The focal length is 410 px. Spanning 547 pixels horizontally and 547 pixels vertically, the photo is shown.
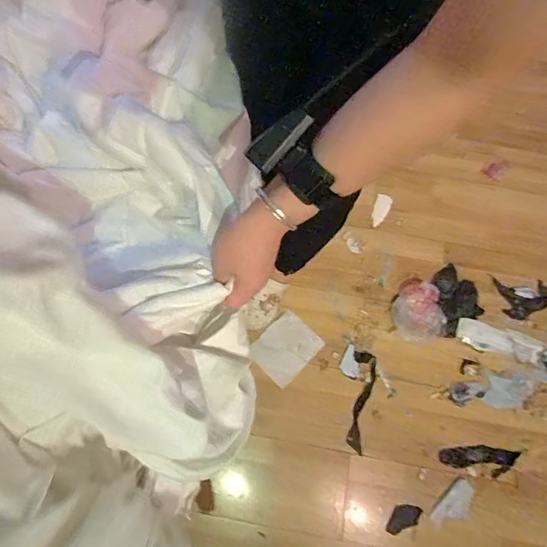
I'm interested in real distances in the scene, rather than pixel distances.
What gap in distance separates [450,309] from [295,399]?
484 mm

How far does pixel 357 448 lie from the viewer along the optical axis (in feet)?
3.720

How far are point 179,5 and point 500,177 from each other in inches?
42.70

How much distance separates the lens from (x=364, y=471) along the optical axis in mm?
1132

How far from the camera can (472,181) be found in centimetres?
132.3

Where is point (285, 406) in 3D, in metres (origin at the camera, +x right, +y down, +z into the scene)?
(0.022, 0.354, 1.135)

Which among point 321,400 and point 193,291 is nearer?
point 193,291

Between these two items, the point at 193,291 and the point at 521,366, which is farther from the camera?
the point at 521,366

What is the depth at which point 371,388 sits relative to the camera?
116.6 centimetres

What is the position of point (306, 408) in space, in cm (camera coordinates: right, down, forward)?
(7.5, 35.4, 112.7)

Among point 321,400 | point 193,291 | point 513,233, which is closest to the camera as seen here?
point 193,291

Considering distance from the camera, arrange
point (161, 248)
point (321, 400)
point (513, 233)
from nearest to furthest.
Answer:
point (161, 248)
point (321, 400)
point (513, 233)

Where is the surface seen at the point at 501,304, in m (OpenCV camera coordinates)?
(0.585, 0.082, 1.217)

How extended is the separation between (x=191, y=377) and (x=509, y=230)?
1126 millimetres

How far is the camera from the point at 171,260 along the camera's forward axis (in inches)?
19.09

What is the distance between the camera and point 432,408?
1.192 meters

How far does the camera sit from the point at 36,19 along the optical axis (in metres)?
0.555

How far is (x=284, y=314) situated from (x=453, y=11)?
34.98 inches

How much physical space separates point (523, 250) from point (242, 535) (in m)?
1.114

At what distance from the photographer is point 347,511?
1.100m

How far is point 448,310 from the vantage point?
1.218m

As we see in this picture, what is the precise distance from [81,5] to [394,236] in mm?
965

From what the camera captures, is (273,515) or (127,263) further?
(273,515)
